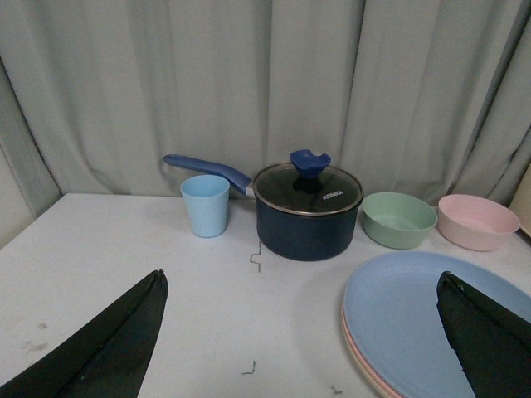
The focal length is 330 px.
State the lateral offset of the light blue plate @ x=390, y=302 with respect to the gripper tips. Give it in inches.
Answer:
It's 5.9 inches right.
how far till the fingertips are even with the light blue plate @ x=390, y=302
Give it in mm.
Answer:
It's 221 millimetres.
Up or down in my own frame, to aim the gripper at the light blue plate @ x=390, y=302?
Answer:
Go down.
